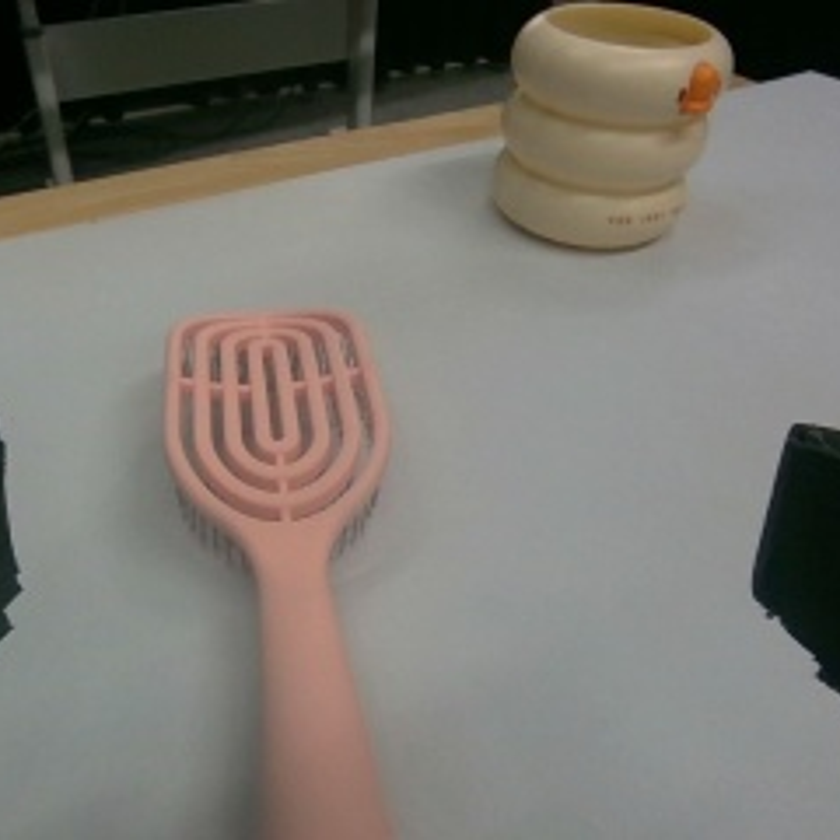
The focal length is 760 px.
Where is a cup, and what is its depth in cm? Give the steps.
Position in the image: (624, 64)
Edges: (507, 110), (704, 139)
Size in pixels = sqrt((704 - 507)**2 + (139 - 110)**2) = 199 px
Real size ~ 9.6 cm
Depth = focal length * real size / size in pixels = 760 * 9.6 / 199 = 36.7 cm
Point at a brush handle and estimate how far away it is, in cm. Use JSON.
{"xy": [323, 796], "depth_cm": 16.4}
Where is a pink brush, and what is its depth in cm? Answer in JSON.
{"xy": [278, 418], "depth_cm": 25.6}
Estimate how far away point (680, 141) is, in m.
0.36
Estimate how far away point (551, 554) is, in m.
0.25
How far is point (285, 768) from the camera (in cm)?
16.9
